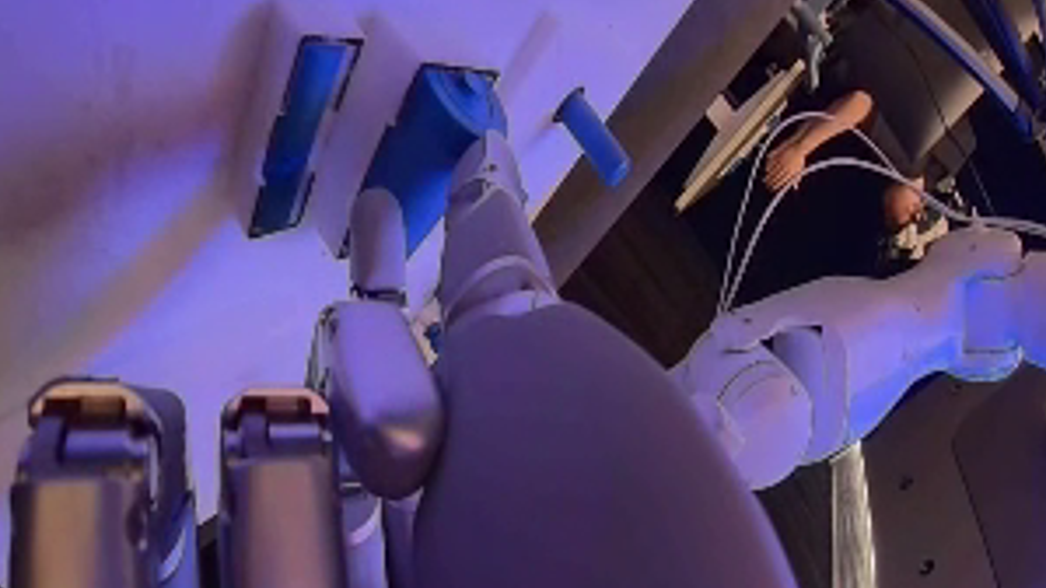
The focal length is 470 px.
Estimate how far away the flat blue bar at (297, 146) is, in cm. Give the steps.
Real size ≈ 5.3 cm
Edges: (268, 234), (333, 38)
Apparent size = √((333 - 268)² + (234 - 38)²) = 206 px
Depth = focal length × real size / apparent size = 470 × 5.3 / 206 = 12.1 cm
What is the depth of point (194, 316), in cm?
15.4
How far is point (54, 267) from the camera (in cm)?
9.3
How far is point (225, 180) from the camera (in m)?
0.122
